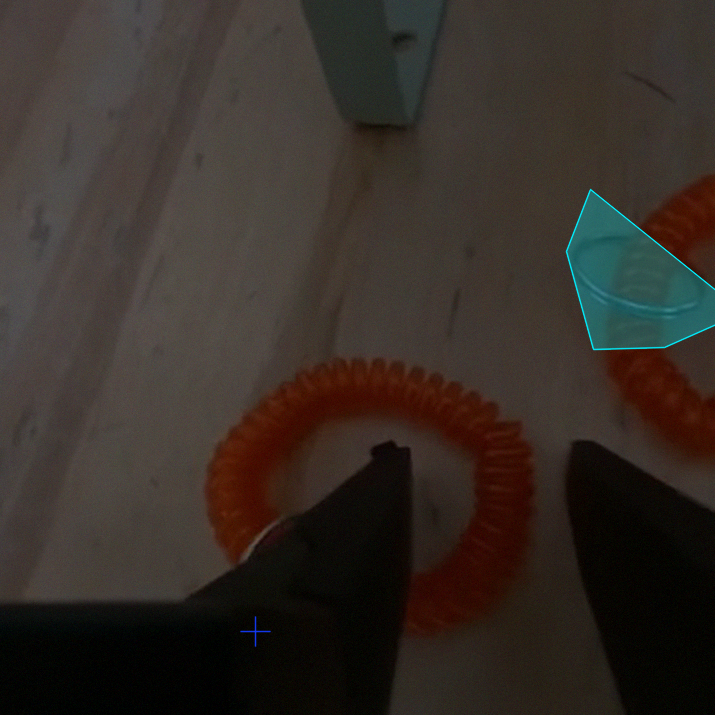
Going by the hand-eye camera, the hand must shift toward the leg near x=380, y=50 up.
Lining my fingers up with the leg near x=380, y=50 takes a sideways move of 1.9 centimeters left.
